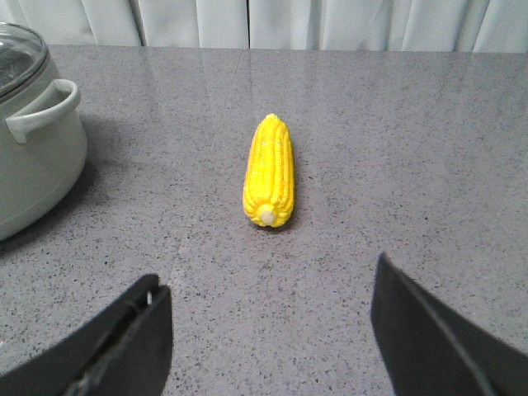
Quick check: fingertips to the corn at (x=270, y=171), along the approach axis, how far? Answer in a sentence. The forward offset of the corn at (x=270, y=171) from the gripper's fingertips along the gripper's axis is 274mm.
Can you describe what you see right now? A yellow corn cob lies on a speckled grey countertop between my two dark gripper fingers, with part of a grey pot with a lid at the left edge and pale panels behind.
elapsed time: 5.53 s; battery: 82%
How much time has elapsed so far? 5.53 s
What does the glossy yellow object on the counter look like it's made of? Plastic, by the look of it
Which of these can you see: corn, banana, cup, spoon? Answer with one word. Corn
